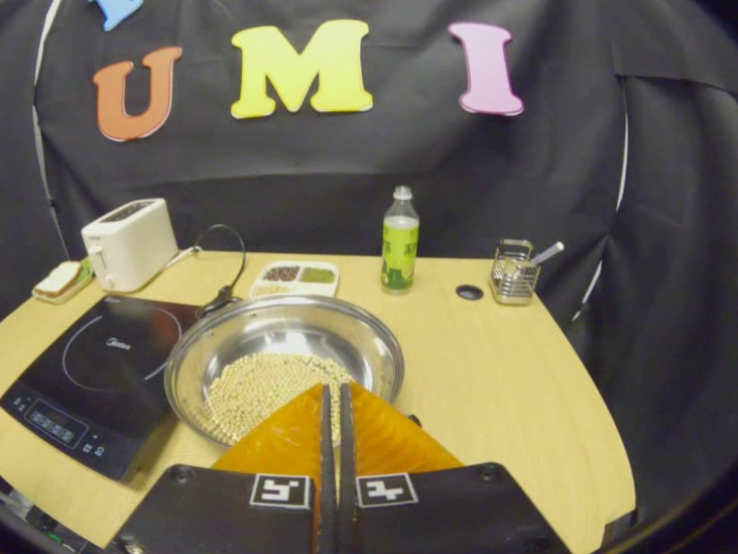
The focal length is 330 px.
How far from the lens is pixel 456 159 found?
738mm

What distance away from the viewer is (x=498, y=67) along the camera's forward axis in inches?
22.91

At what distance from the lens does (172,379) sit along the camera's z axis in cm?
30.0

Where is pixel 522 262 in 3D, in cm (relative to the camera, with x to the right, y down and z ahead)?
(27.5, -2.5, 53.0)

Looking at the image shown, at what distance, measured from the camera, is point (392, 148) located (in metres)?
0.731

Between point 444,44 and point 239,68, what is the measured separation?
0.510 metres

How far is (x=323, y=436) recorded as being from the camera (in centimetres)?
9.9

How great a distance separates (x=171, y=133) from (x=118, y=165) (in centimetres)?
21.0

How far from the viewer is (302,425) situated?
106mm

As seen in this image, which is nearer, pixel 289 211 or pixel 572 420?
pixel 572 420

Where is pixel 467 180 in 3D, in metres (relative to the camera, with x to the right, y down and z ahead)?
(0.255, -0.273, 0.763)

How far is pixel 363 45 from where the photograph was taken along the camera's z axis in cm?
58.2

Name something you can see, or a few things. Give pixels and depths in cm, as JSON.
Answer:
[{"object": "table", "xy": [508, 384], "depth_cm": 39.1}]

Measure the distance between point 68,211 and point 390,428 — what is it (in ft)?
3.846

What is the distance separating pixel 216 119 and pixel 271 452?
0.849 meters

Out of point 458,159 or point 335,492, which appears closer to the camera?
point 335,492

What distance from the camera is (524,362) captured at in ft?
1.399

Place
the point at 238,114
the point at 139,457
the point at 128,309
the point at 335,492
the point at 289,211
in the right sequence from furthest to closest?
the point at 289,211 → the point at 238,114 → the point at 128,309 → the point at 139,457 → the point at 335,492
